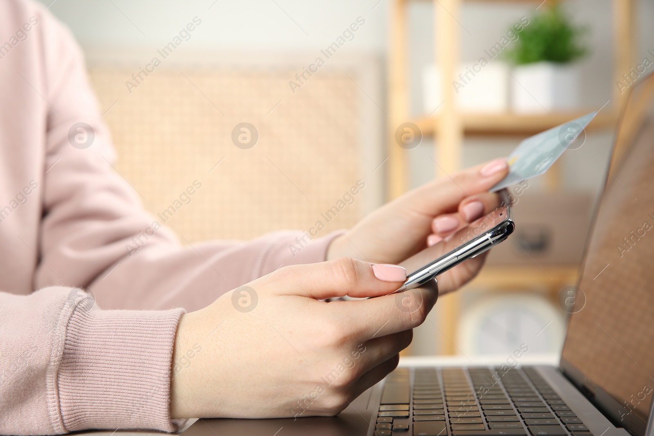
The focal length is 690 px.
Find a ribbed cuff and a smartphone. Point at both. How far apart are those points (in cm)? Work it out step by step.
Ribbed cuff: pixel (117, 369), depth ≈ 39.6 cm
Smartphone: pixel (460, 246), depth ≈ 37.4 cm
Gap across the image ≈ 20.6 cm
Depth gap = 39.6 - 37.4 = 2.2 cm
Total distance = sqrt(gap across the image^2 + depth gap^2) = sqrt(20.6^2 + 2.2^2) = 20.7 cm
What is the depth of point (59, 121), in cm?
69.8
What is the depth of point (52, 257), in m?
0.62
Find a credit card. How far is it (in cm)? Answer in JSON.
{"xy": [544, 151], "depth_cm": 47.9}
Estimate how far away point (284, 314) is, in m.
0.39
